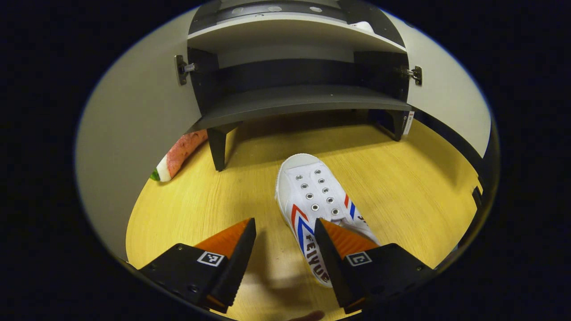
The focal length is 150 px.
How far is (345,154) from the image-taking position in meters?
0.276

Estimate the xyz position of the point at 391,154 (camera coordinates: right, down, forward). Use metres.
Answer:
(0.249, -0.021, 0.263)

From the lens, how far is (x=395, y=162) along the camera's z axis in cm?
24.1

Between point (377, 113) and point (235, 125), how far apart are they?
16.80 inches

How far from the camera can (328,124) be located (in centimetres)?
38.5

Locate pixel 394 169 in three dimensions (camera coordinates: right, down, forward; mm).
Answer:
(223, 17, 226)

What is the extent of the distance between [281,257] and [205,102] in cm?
30.5

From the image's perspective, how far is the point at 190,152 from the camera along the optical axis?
12.31 inches

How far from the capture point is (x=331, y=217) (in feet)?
0.495

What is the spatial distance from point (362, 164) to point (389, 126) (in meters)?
0.224

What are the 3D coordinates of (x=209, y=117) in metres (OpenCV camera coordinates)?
(-0.120, -0.079, 0.193)

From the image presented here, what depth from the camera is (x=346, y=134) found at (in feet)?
1.109

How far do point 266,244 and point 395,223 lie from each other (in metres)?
0.188

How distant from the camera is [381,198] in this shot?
183 mm

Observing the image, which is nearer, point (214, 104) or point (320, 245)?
point (320, 245)

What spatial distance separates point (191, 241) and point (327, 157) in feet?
0.976

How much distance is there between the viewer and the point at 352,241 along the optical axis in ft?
0.291

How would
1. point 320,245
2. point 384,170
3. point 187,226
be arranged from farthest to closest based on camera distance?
1. point 384,170
2. point 187,226
3. point 320,245

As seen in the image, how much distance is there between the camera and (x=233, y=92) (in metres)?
0.380

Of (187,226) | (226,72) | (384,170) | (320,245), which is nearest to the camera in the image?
(320,245)

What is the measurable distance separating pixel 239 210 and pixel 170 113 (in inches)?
6.93

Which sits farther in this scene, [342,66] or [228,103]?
[342,66]

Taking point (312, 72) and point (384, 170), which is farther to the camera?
point (312, 72)
